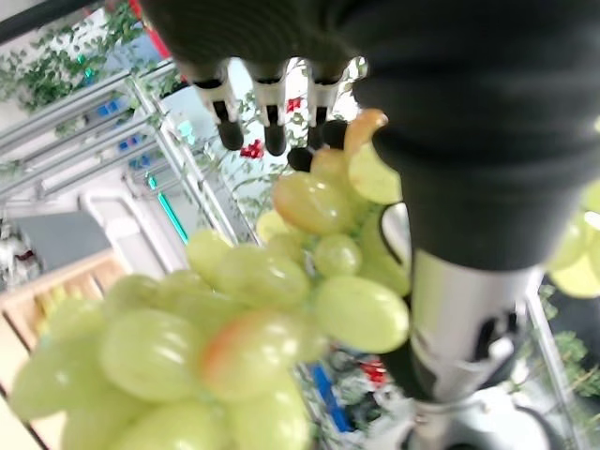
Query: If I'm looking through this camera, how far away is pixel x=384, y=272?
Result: 114 mm
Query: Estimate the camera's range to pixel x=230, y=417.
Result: 92 mm
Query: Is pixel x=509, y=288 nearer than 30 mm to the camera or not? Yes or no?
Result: no
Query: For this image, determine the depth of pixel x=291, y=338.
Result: 93 mm
